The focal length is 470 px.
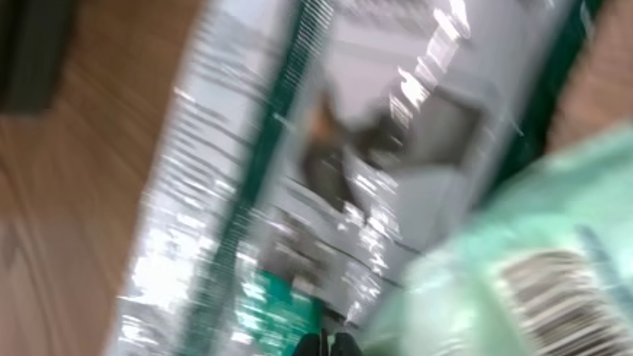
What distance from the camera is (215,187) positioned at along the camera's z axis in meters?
0.165

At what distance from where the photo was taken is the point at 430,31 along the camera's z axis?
0.364ft

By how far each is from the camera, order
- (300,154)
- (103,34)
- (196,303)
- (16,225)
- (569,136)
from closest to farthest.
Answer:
(569,136) → (300,154) → (196,303) → (103,34) → (16,225)

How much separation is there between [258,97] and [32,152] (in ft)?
1.020

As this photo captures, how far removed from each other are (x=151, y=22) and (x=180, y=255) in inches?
5.21

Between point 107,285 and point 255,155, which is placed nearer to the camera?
point 255,155

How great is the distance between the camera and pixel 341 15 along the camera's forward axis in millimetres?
130

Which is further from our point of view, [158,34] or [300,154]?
[158,34]

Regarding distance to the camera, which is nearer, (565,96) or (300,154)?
(565,96)

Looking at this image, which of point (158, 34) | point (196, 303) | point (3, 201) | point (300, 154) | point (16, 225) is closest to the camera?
point (300, 154)

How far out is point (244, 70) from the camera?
0.159 m

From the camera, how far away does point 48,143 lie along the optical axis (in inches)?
13.84

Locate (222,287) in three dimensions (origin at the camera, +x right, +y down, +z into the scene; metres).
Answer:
(-0.031, 0.036, 0.157)

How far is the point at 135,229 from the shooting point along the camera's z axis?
23.1cm

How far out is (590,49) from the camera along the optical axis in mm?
92

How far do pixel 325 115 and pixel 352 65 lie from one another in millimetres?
16

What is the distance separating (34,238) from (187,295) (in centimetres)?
24.8

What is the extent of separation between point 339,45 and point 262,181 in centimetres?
4.8

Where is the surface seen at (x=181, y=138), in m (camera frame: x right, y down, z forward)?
(-0.052, -0.015, 0.183)

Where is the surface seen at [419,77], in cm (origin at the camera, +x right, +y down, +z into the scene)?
(2.5, -2.4, 11.2)

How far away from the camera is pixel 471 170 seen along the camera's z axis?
0.337 ft

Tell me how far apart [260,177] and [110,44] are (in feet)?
0.612

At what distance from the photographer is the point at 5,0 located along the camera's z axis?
0.314 meters
